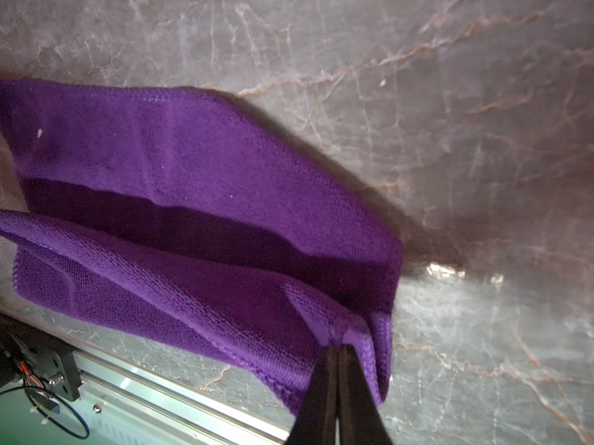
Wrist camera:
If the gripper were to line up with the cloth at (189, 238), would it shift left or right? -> Left
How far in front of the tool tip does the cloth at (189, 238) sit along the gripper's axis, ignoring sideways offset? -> 6.6 cm
